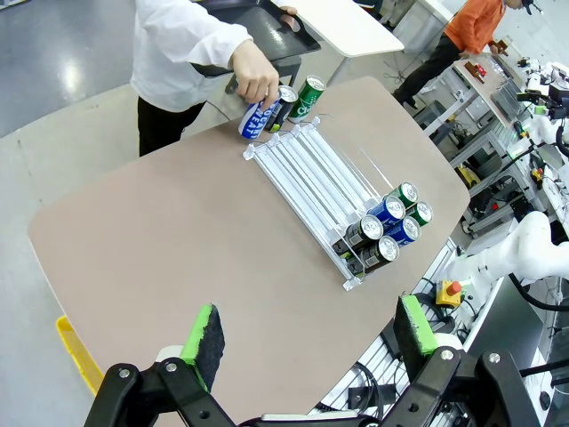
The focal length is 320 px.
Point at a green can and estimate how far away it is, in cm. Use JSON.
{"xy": [405, 191], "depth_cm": 66.4}
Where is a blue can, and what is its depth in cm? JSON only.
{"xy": [389, 211], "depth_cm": 62.2}
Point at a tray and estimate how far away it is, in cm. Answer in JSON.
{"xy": [276, 37], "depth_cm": 76.3}
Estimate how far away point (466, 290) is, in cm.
95.2
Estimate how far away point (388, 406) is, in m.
0.720
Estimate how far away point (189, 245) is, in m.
0.574
